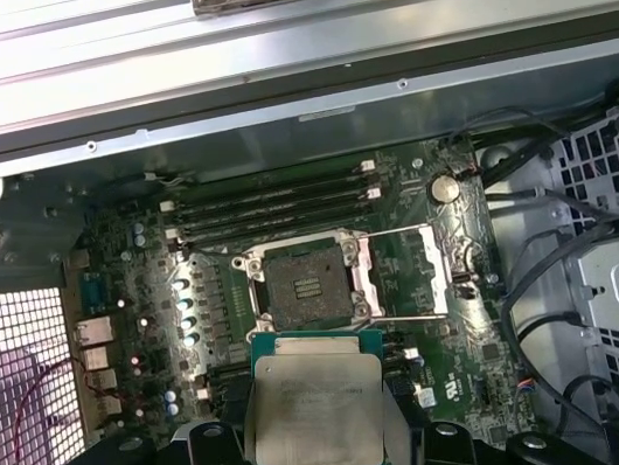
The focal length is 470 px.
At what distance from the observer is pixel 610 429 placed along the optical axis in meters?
0.294

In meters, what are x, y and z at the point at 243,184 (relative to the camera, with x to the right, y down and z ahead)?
(-0.049, -0.036, 0.345)

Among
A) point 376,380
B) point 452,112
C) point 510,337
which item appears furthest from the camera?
point 510,337

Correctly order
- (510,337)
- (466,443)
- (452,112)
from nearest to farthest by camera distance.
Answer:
(466,443) → (452,112) → (510,337)

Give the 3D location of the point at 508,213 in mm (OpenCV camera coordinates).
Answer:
(154, -15, 363)

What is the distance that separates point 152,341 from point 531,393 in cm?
28.3

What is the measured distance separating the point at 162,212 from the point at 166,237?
2.2 cm

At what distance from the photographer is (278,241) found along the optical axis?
34.3 centimetres

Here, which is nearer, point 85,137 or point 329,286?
point 85,137

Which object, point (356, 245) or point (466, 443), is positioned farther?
point (356, 245)

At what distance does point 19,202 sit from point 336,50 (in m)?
0.263

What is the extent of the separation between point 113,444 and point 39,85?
0.360 meters

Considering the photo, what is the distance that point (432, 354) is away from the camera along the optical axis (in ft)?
1.124

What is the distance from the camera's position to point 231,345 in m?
0.339

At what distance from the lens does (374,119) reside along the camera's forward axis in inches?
10.53

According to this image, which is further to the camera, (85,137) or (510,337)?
(510,337)

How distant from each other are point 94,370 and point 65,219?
0.367ft

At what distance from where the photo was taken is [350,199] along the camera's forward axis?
0.343m

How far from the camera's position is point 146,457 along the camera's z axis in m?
0.101

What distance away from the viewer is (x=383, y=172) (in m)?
0.348

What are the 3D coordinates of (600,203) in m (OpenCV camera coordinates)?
(0.197, -0.020, 0.319)

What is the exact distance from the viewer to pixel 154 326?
33.9 centimetres

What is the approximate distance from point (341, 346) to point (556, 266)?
266 mm
